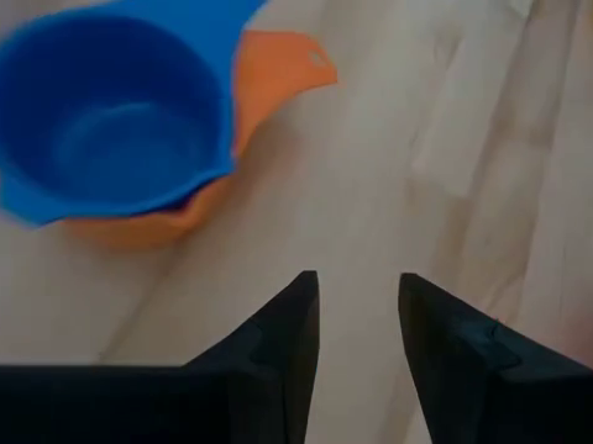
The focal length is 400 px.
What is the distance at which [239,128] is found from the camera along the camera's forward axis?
0.517 feet

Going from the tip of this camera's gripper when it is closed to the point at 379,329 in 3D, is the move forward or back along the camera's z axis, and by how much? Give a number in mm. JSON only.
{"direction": "forward", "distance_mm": 92}

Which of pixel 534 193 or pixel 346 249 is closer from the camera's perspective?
pixel 346 249

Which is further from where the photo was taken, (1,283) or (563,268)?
(563,268)

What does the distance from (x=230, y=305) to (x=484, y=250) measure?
15.0cm

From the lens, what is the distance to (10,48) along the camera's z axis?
5.49 inches

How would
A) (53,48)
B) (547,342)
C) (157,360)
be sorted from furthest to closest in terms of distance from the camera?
(547,342), (157,360), (53,48)

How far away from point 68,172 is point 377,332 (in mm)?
157

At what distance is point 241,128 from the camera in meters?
0.16

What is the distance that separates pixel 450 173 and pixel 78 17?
20.1 cm

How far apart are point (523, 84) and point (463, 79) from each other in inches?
2.14

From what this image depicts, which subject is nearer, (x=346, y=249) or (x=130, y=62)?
(x=130, y=62)

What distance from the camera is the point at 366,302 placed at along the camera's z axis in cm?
20.3

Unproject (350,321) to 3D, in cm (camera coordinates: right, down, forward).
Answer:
(2.7, 5.0, 19.8)

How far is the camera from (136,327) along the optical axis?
0.18 meters

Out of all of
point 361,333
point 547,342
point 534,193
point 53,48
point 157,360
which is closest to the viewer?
point 53,48

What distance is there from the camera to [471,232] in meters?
0.23

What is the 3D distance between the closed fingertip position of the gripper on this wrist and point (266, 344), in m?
0.05

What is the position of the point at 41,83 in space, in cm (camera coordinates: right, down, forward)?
(-9.3, -5.1, 15.4)

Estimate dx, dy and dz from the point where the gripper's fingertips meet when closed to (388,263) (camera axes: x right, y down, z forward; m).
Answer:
(0.031, 0.002, 0.105)

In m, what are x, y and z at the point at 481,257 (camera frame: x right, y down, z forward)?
(0.110, 0.021, 0.228)

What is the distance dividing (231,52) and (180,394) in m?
0.15

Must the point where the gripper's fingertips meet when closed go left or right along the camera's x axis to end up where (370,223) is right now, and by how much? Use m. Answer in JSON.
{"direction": "right", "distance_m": 0.021}

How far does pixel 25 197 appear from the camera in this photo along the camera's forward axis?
0.13m

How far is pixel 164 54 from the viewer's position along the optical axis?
0.16 meters

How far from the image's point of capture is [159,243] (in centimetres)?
18.8

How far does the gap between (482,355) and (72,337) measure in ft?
0.54
